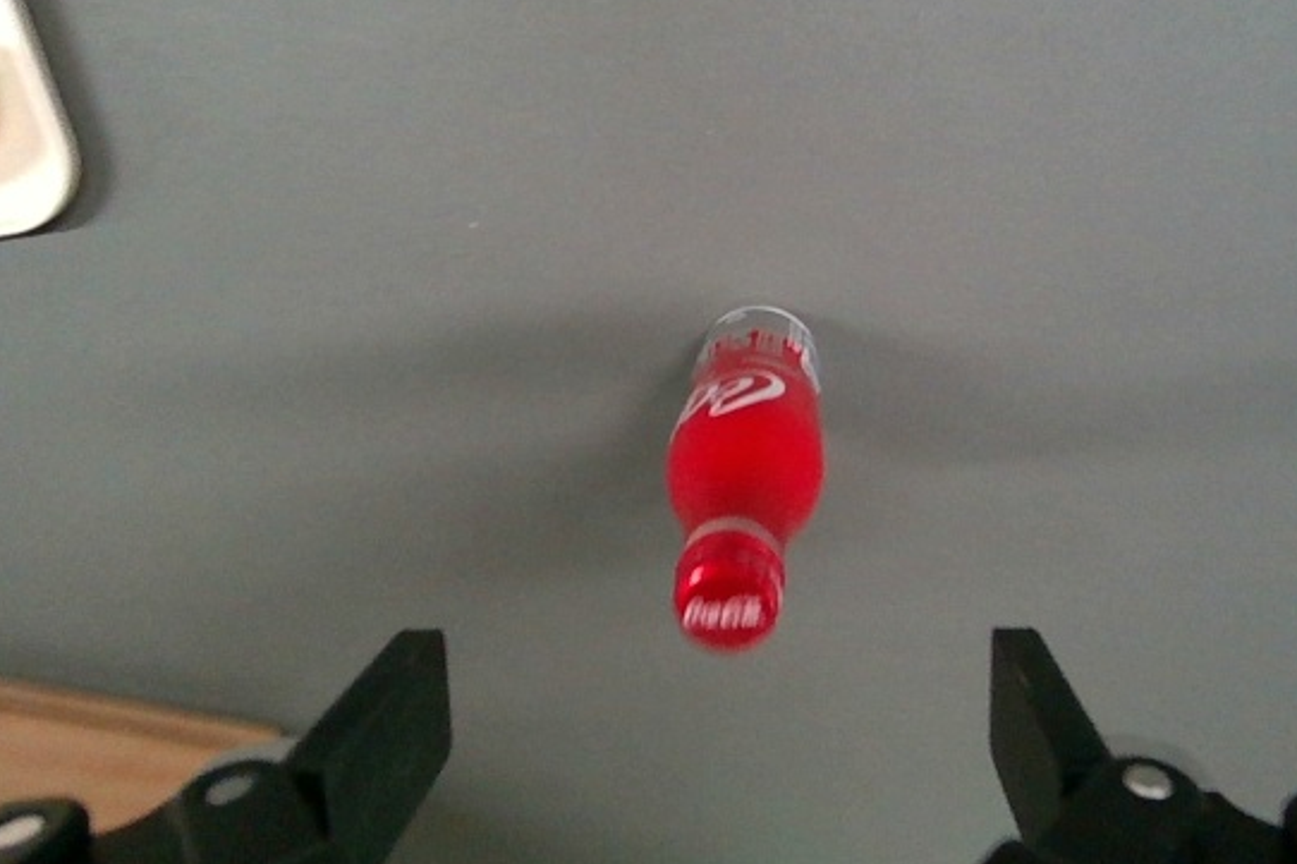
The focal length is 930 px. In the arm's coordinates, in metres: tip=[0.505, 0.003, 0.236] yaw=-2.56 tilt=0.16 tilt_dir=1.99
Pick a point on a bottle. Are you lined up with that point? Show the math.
Bottle: at (750, 484)
Spot straight below the gripper: (748, 369)
Error right in the picture ≈ 0.002 m
Error up in the picture ≈ -0.018 m
Picture right, in the arm's axes = (cos(yaw), sin(yaw)) = (cos(-2.56), sin(-2.56)) = (-0.836, -0.549)
Picture up, in the arm's axes = (-sin(yaw), cos(yaw)) = (0.549, -0.836)
Move = error right · picture right + error up · picture up = 0.002 · (-0.836, -0.549) + (-0.018) · (0.549, -0.836) = (-0.012, 0.014) m
New position = tip + move = (0.505, 0.003) + (-0.012, 0.014) = (0.493, 0.017) m
Distance to move = √((-0.012)² + 0.014²) = 0.018 m
Lined up (within 0.02 m)? 0.018 < 0.02, so yes
